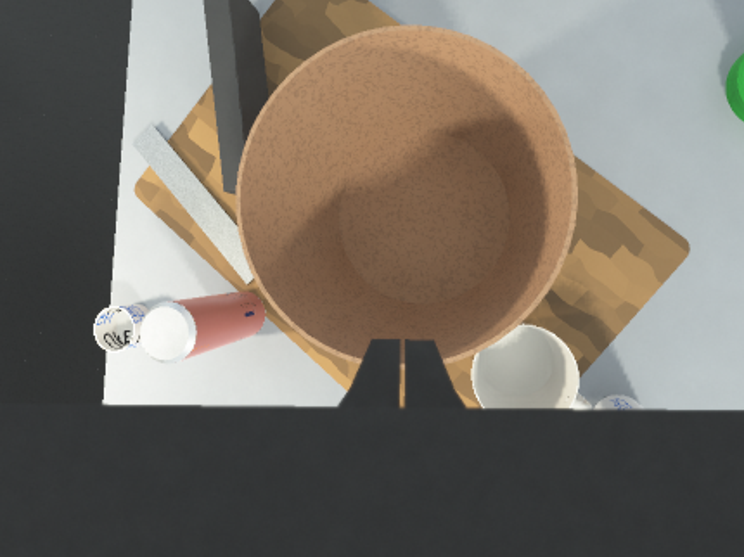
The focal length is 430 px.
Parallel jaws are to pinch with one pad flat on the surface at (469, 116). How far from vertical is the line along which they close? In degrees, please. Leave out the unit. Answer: 77
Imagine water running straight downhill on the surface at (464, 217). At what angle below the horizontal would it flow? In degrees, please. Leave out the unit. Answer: 0
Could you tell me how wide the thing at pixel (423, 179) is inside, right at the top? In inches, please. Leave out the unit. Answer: 9.4
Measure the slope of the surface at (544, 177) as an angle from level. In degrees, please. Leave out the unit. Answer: 83
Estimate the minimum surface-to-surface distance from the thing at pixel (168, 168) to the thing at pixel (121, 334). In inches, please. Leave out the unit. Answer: 4.6
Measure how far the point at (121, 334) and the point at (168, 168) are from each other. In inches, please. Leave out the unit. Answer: 8.2
